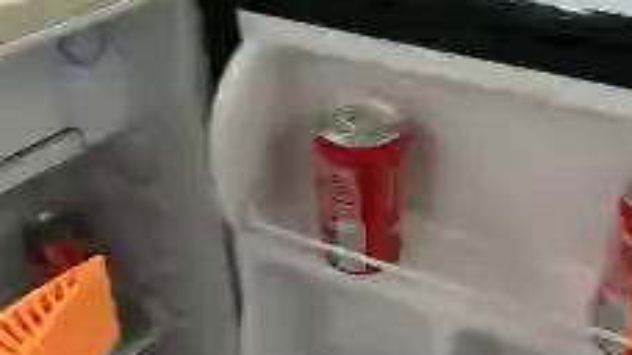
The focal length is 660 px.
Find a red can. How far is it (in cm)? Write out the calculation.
Position in the image: (364, 134)
Endpoints: (353, 251), (364, 102)
Size in the image = √((364 − 353)² + (251 − 102)²) = 149 px
True size ≈ 9.2 cm
Distance = focal length × true size ÷ size in the image = 660 × 9.2 ÷ 149 = 40.8 cm
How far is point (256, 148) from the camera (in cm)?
42.9
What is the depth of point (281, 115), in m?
0.436
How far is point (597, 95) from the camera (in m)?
0.340
